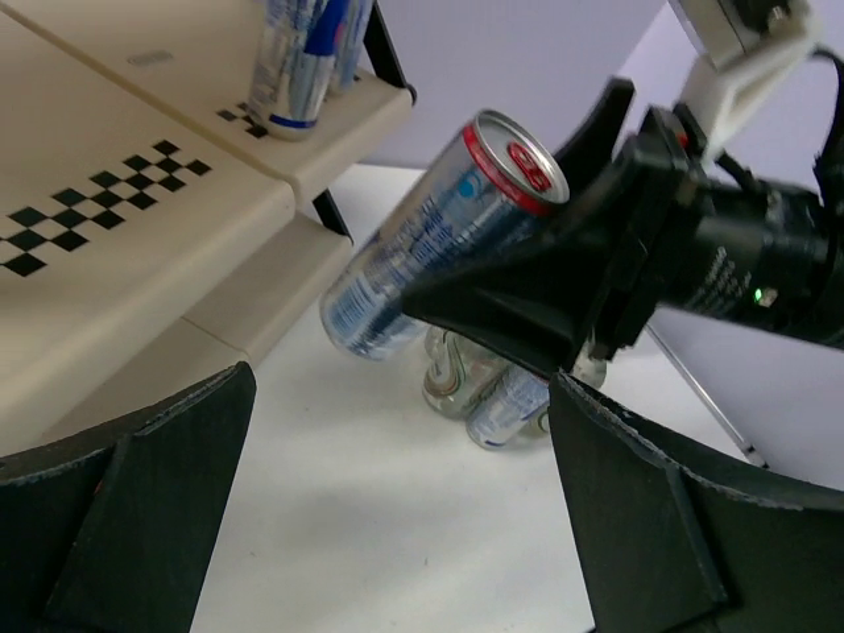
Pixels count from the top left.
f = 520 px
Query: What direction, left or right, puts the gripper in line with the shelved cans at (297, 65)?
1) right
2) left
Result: 2)
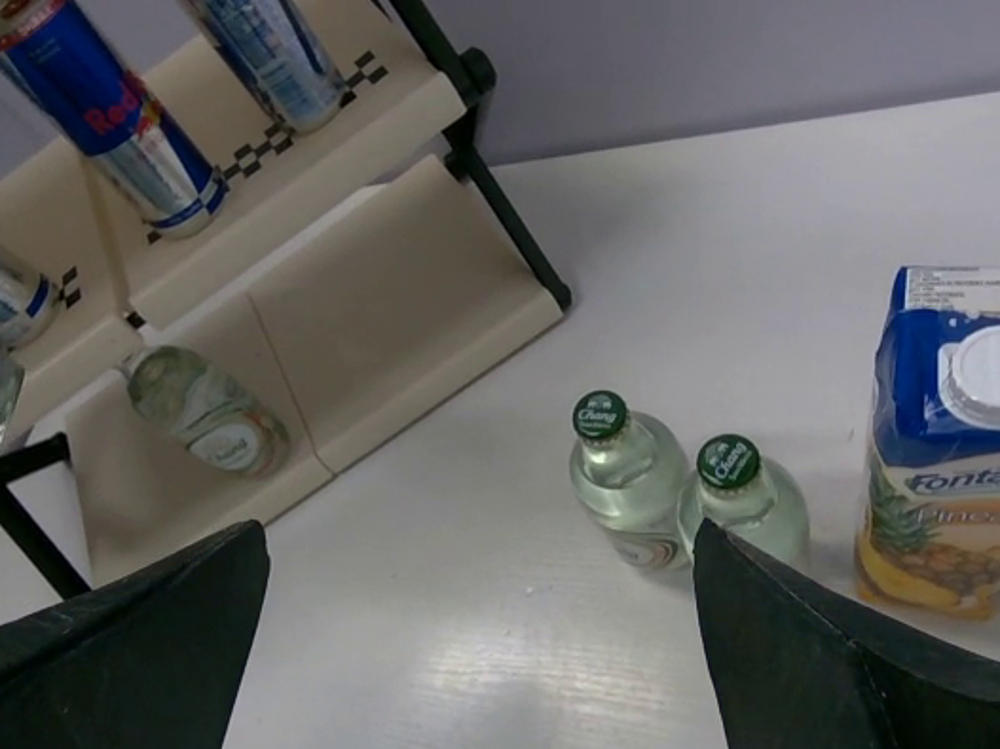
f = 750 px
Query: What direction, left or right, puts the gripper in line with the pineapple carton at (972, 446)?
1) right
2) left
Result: 1)
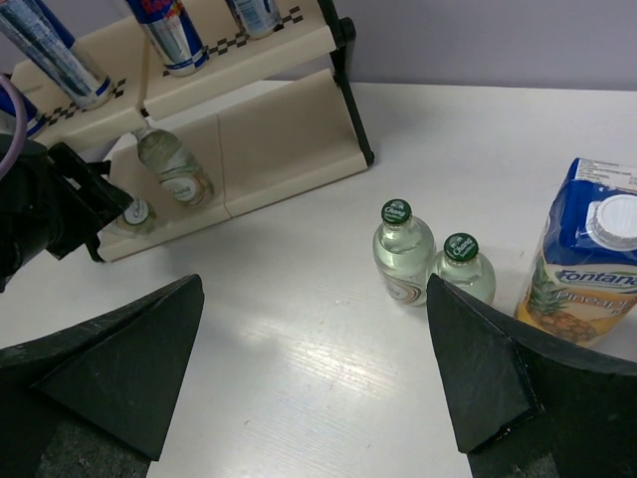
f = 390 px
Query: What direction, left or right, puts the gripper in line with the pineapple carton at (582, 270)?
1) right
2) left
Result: 1)
